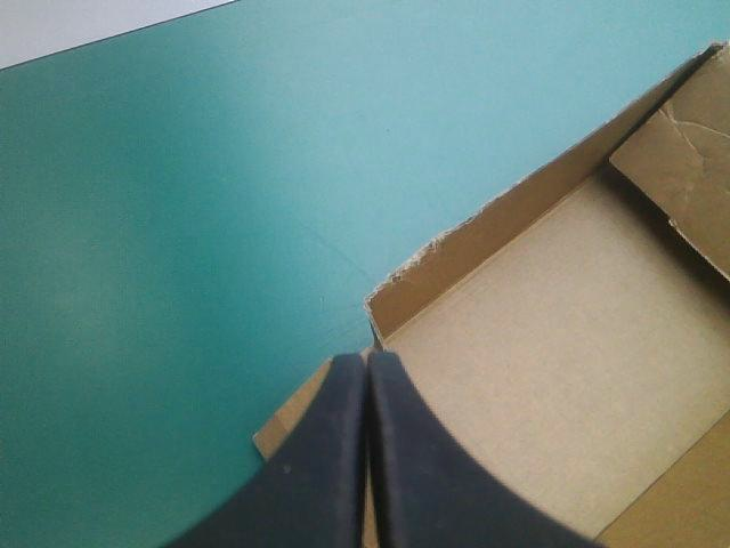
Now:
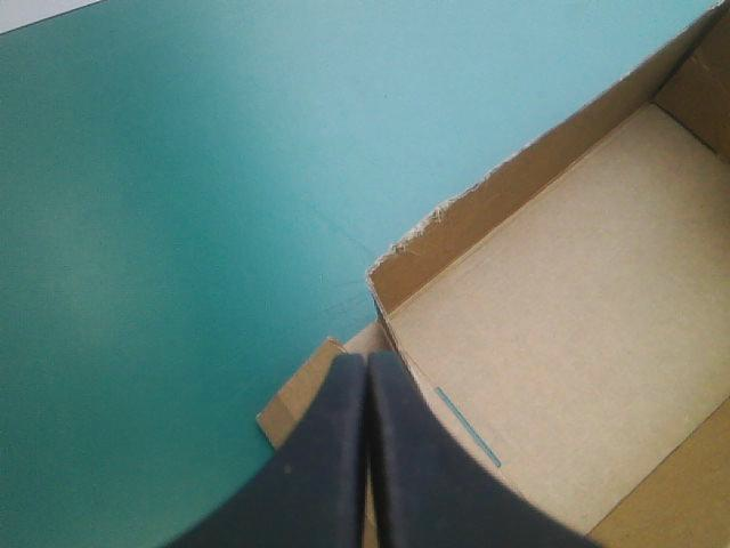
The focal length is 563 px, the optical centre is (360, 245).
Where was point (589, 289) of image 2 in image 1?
[578, 319]
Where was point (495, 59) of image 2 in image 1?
[492, 98]
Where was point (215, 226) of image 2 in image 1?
[217, 245]
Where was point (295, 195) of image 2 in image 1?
[297, 219]
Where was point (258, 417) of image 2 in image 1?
[255, 436]
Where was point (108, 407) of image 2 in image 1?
[104, 420]
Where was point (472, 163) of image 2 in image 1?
[469, 195]
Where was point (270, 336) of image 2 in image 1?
[268, 355]
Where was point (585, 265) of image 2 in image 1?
[575, 296]
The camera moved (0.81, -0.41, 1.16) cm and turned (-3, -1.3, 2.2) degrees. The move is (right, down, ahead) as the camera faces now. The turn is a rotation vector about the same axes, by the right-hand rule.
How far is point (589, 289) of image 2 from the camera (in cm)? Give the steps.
In image 1: (578, 319)
Lens distortion: small
Corrected for the turn = (578, 319) rotated by (3, 1.3, -2.2) degrees = (594, 281)
Shift in y = 281 - 289 = -8 px, too small to triangulate
Estimated depth ≈ 35.2 cm
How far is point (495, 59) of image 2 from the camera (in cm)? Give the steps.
In image 1: (492, 98)
Lens distortion: small
Corrected for the turn = (492, 98) rotated by (3, 1.3, -2.2) degrees = (501, 60)
Shift in x = 501 - 495 = 6 px, too small to triangulate
Estimated depth ≈ 41.6 cm
